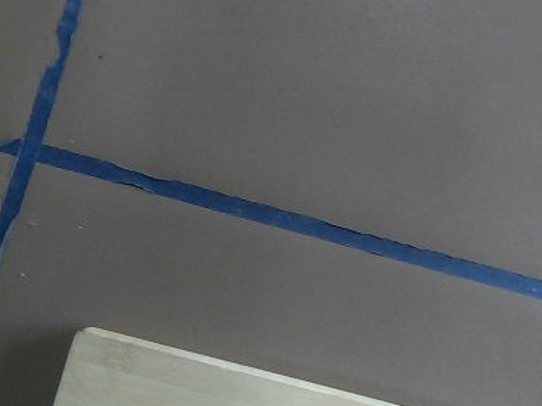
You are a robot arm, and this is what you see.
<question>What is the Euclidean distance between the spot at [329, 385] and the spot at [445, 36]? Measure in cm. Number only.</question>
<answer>20.1</answer>
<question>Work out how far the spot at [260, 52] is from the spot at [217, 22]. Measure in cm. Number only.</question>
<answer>2.8</answer>
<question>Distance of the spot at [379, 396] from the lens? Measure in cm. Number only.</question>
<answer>34.9</answer>
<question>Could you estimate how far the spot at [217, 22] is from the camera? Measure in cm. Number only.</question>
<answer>36.7</answer>
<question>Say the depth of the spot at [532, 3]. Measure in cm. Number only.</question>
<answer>36.7</answer>
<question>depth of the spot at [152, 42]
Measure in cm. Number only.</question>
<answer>36.6</answer>
